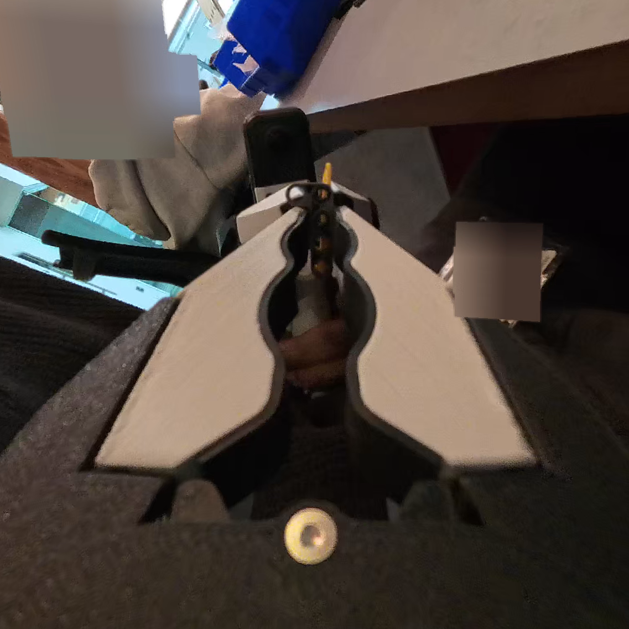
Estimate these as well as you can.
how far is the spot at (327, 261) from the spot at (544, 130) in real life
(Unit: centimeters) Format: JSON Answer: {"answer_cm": 20.6}
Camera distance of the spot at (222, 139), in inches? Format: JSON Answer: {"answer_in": 36.2}
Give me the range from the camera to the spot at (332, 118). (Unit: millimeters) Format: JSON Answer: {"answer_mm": 344}
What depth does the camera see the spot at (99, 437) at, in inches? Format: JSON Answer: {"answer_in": 2.8}
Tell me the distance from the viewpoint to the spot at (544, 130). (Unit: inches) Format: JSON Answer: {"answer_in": 10.4}
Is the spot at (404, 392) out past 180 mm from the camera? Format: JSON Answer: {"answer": false}
